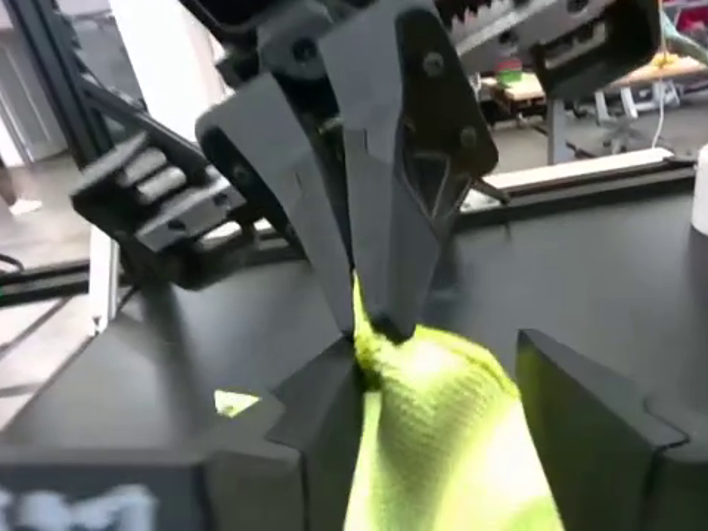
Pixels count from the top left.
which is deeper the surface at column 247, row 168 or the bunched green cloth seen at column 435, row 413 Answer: The surface at column 247, row 168
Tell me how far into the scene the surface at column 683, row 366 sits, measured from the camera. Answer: 29.0 cm
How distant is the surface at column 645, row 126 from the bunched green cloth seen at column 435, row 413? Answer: 334.5 cm
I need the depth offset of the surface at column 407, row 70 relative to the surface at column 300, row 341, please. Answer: -28.5 cm
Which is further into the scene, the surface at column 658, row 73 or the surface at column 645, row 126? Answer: The surface at column 645, row 126
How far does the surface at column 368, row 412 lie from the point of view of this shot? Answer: 9.6 cm
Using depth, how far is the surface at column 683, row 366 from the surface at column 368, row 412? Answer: 28.9 cm
